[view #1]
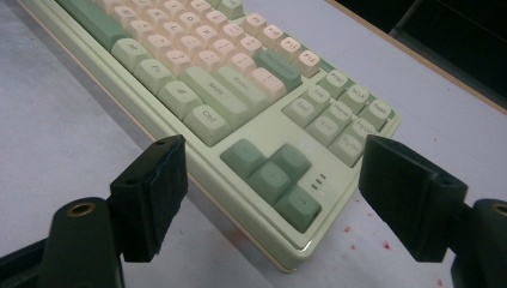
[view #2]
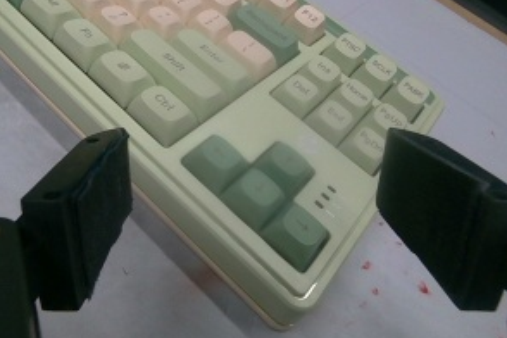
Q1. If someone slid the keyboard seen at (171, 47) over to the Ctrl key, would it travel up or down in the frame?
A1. down

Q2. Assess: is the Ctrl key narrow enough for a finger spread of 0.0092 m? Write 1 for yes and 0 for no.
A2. 0

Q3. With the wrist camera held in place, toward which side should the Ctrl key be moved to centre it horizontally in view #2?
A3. right

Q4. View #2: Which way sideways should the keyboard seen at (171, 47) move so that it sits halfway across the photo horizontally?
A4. right

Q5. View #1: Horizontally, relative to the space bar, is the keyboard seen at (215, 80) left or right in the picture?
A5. right

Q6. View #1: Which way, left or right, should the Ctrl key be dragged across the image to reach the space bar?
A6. left

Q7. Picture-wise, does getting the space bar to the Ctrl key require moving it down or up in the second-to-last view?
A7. down

